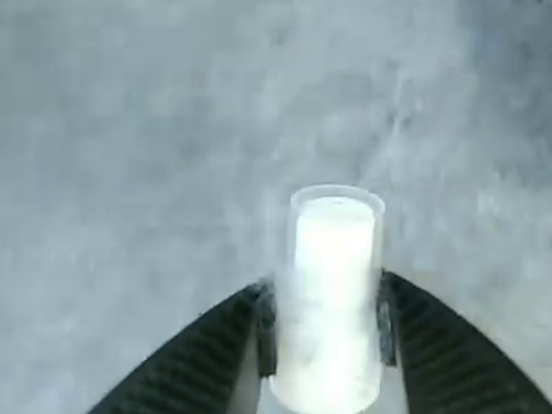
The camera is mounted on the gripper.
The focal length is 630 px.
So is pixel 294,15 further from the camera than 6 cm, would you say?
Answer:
yes
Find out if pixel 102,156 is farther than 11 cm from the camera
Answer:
yes
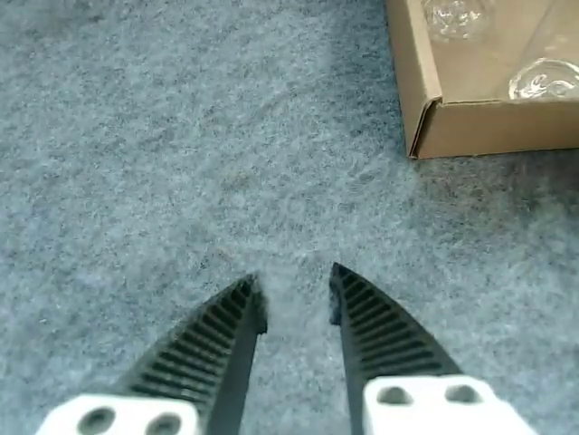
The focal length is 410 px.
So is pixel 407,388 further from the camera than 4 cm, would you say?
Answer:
yes
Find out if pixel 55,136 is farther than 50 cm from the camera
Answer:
no
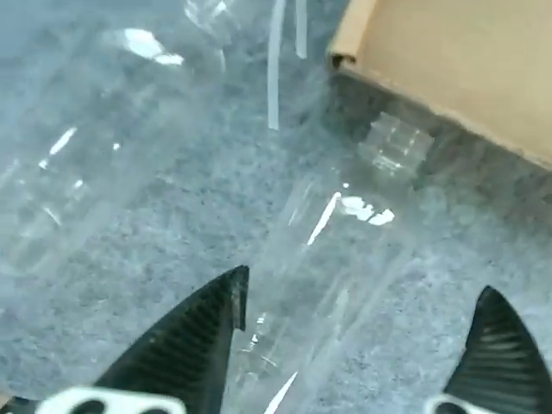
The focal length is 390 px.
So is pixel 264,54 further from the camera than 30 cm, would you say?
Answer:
no
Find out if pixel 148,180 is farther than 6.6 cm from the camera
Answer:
yes
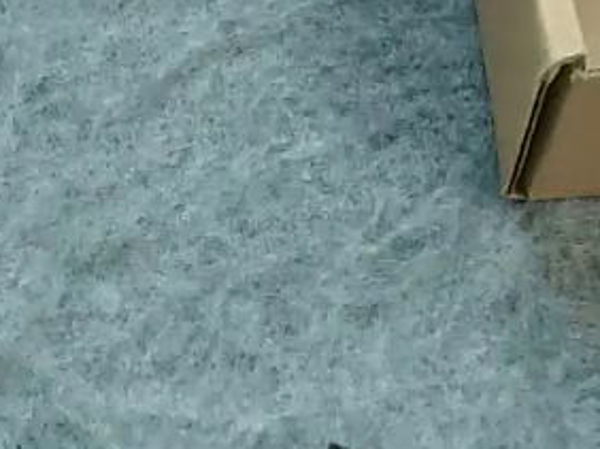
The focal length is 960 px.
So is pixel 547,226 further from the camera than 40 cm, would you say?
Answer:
no
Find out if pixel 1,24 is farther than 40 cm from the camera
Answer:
no
